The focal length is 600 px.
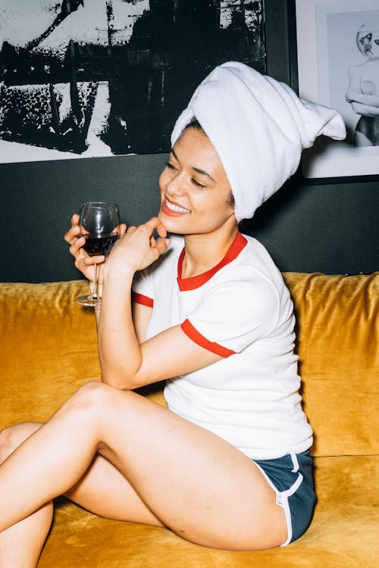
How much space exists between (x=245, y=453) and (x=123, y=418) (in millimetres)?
356

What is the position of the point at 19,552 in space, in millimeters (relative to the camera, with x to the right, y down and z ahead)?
(-391, 618, 1383)

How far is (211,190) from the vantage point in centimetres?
154

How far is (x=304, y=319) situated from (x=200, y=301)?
525 mm

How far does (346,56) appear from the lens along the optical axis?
2.27 meters

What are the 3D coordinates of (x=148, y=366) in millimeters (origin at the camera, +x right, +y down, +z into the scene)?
(-99, 199, 1440)

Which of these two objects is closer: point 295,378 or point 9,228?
point 295,378

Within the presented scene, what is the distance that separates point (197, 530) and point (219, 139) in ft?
3.10

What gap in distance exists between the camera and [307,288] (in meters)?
2.05

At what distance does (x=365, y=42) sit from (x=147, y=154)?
0.93 metres

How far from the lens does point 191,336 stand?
1.43 meters

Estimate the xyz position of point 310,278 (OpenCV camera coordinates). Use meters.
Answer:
(0.42, -0.02, 2.09)

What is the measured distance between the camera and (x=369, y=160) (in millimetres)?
2326

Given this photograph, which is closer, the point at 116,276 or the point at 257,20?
the point at 116,276

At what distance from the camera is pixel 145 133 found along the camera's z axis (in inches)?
92.7

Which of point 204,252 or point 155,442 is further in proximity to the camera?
point 204,252

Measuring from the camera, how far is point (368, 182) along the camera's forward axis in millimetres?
2352

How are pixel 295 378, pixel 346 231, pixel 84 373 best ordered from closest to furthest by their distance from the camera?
pixel 295 378, pixel 84 373, pixel 346 231

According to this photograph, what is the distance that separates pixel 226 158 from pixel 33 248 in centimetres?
124

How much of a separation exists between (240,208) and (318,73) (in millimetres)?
995

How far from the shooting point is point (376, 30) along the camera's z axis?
2.25m

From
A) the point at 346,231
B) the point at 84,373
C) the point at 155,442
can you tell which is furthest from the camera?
the point at 346,231

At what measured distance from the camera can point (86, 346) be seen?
204cm
